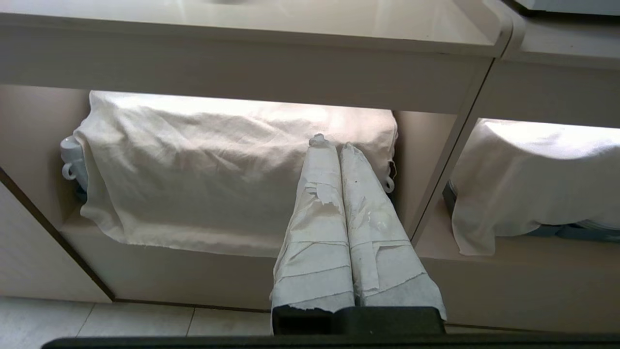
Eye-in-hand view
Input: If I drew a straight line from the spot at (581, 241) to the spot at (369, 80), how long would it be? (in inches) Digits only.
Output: 29.9
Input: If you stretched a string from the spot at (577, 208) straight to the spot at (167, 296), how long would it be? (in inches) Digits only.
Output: 44.2
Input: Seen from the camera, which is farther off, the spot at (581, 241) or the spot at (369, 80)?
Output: spot at (581, 241)
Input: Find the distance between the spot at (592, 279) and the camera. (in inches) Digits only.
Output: 30.1
